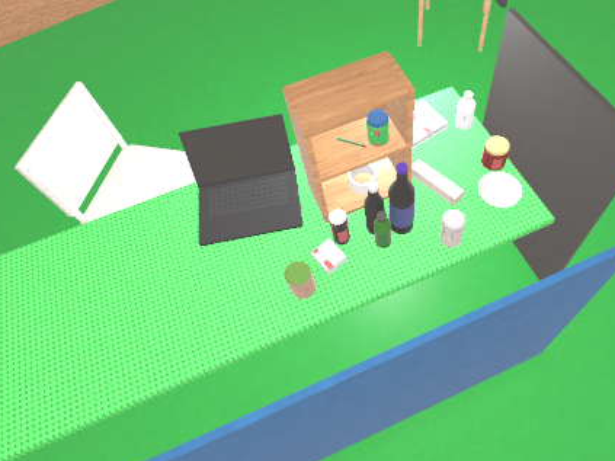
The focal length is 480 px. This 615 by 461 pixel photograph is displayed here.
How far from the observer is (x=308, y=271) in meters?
1.35

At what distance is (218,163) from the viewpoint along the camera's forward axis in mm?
1623

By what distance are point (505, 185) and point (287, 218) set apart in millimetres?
711

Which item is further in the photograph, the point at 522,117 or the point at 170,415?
the point at 170,415

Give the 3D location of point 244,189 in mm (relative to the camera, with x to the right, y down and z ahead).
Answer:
(-208, -139, 1638)

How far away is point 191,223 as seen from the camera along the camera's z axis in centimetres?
162.2

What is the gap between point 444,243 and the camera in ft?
4.67

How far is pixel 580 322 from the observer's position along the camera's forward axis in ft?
6.53

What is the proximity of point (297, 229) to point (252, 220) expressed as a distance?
15.0cm

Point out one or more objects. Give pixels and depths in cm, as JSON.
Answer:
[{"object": "can", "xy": [300, 279], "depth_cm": 133.9}, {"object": "bowl", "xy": [499, 189], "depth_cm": 149.2}, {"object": "bottle", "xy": [402, 201], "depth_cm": 131.5}, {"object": "box", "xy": [436, 182], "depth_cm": 149.9}]

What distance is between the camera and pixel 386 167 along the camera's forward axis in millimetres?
1588

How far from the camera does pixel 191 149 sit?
5.215 feet

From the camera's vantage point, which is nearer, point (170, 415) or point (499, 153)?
point (499, 153)

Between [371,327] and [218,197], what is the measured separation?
93.1cm

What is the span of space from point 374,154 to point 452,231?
313mm

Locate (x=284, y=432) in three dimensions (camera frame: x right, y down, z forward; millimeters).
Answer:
(-56, 506, 1262)

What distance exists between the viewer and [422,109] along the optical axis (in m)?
1.67

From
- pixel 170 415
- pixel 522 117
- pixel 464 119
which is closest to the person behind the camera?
pixel 464 119
